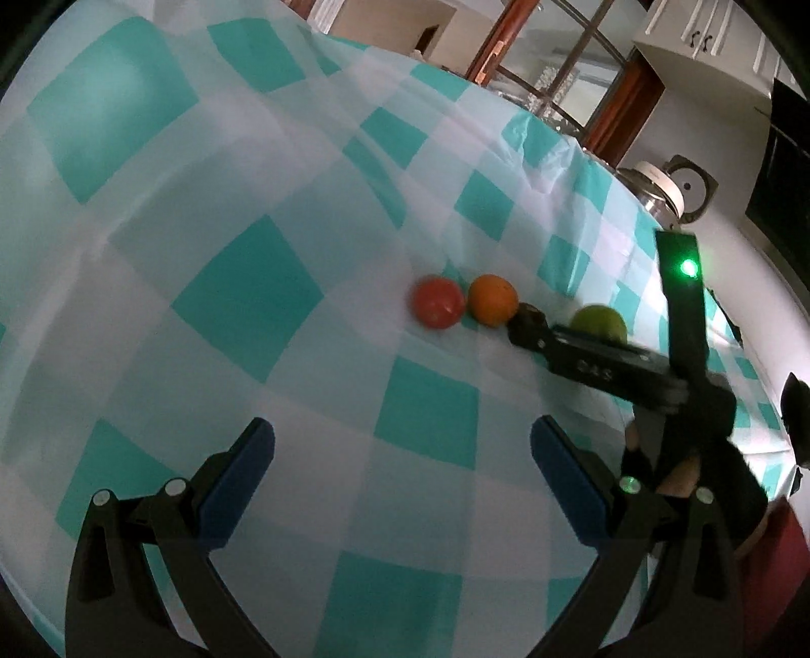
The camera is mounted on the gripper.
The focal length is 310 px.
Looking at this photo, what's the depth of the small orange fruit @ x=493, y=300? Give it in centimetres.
About 22.4 centimetres
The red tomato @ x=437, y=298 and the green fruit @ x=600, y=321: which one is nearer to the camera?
The red tomato
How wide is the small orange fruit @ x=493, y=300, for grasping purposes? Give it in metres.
About 0.040 metres
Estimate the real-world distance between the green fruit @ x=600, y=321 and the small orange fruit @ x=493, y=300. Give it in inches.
About 4.7 inches
